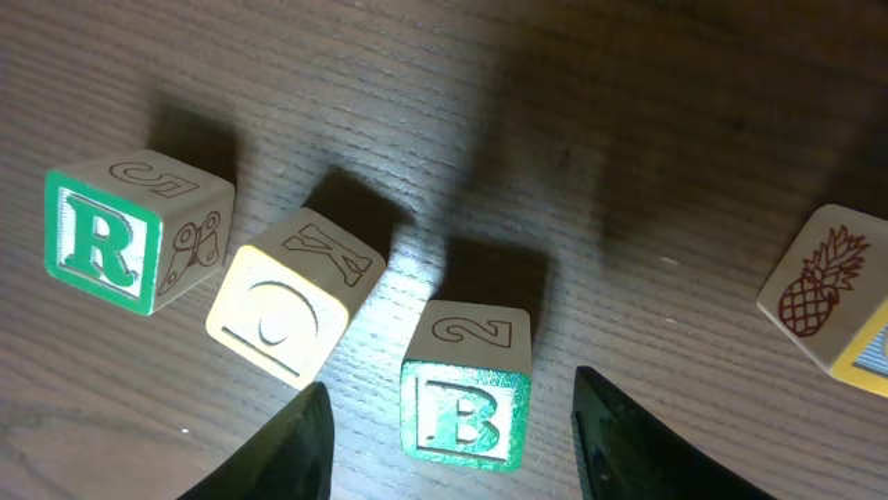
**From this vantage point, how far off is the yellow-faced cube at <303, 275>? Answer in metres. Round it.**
0.10 meters

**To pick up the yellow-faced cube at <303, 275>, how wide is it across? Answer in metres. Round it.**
0.03 meters

